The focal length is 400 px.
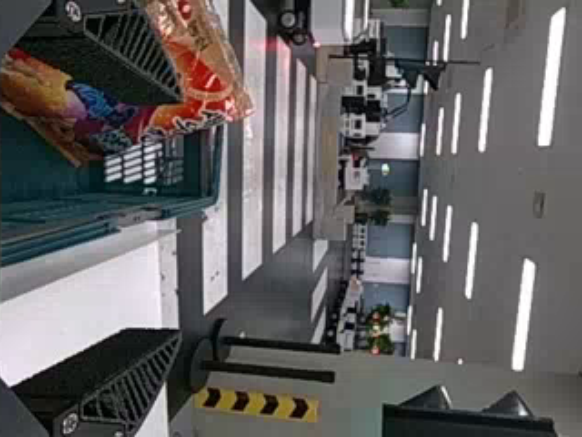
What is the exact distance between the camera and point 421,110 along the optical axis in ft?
40.591

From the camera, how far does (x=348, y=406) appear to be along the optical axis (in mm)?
2429

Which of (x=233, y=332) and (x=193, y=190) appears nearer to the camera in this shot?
(x=193, y=190)

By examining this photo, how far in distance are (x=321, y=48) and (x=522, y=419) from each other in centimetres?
567.8

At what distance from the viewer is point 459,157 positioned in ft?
24.877

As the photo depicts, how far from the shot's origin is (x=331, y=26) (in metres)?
3.829

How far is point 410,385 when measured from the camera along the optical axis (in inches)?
104.55

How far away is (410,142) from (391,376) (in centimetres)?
1098.5

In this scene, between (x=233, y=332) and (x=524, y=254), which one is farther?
(x=524, y=254)

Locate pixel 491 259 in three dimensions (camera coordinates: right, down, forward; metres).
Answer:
(2.716, 0.554, 5.087)

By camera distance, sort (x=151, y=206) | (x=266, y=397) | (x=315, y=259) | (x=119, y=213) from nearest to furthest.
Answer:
(x=119, y=213), (x=151, y=206), (x=266, y=397), (x=315, y=259)

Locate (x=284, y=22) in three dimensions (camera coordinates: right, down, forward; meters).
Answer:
(-0.057, -1.931, 3.886)

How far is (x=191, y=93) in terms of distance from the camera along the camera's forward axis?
37.8 cm

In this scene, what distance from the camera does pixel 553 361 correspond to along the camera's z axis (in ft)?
10.382

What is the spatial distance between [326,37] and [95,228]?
425.1 centimetres

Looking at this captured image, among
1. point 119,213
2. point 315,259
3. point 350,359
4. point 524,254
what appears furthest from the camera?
point 315,259

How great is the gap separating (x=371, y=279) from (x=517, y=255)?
9.391 m

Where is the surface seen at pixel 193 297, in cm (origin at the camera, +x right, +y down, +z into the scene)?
(-59.0, 48.6, 249.2)

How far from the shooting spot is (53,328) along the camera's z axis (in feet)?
1.520

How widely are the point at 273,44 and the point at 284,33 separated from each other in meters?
0.448

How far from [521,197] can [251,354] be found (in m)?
3.312

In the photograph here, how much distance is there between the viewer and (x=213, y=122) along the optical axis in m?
0.416

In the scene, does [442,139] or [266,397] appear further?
[442,139]
